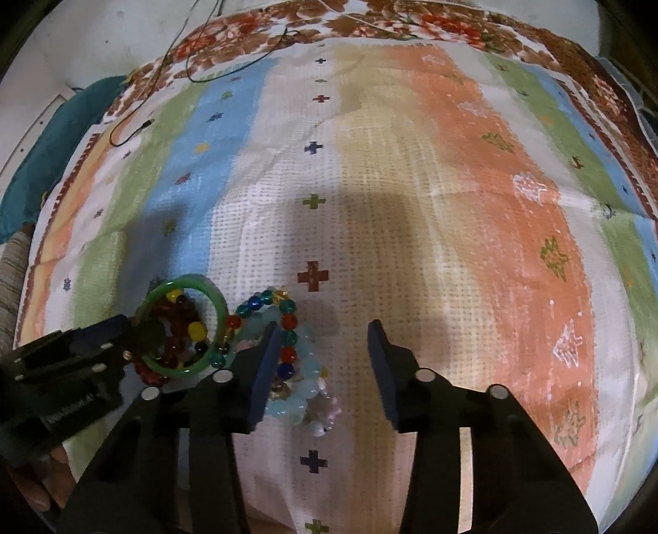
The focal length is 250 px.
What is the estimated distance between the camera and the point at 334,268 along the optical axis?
0.16 metres

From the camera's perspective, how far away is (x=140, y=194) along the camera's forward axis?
9.14 inches

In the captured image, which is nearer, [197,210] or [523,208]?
[523,208]

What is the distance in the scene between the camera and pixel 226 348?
0.14 m

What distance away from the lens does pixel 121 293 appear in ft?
0.60

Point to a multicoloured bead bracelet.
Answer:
[288,321]

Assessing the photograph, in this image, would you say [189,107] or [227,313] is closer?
[227,313]

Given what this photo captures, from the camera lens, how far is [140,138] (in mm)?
295

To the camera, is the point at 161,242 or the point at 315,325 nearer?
the point at 315,325

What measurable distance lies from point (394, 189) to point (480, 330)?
0.12m

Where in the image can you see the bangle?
(222, 312)

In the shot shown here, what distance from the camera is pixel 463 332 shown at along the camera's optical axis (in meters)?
0.13

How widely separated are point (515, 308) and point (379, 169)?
0.14 m

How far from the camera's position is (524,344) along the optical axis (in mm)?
123

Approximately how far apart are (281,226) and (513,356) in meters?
0.18

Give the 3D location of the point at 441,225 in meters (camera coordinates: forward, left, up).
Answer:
(0.160, -0.077, 0.030)

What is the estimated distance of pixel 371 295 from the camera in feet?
0.49

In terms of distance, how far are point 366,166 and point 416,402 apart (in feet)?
0.55

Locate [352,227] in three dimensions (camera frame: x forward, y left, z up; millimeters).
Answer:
(167, -16, 27)
